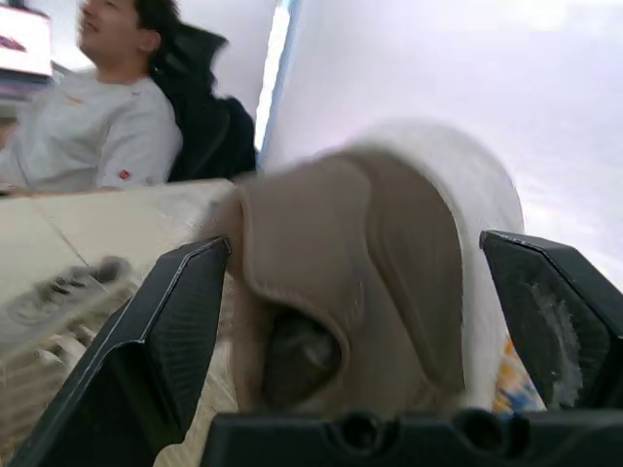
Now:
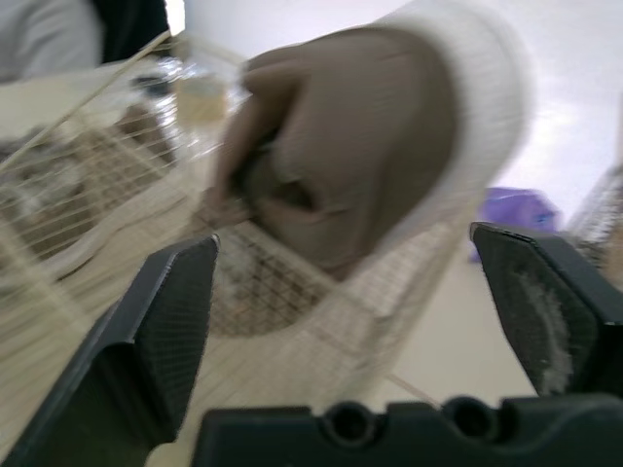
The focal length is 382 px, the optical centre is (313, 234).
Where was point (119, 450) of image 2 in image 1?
on the gripper
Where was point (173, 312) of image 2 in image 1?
on the gripper
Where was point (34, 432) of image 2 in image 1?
on the gripper
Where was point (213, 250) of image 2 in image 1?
on the gripper
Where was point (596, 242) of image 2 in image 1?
out of view
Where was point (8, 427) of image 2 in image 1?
out of view
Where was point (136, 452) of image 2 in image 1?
on the gripper
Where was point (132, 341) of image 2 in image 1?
on the gripper
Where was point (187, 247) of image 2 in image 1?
on the gripper
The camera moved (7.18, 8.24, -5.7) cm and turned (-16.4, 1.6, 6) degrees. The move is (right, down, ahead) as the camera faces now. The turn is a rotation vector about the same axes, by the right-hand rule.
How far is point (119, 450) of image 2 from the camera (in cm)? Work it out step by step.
Match in image 1: it moves with the camera, so can't triangulate
Depth by eye ~ 6.1 cm
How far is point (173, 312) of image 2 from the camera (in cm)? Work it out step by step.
Match in image 1: it moves with the camera, so can't triangulate
Depth by eye ~ 7.2 cm
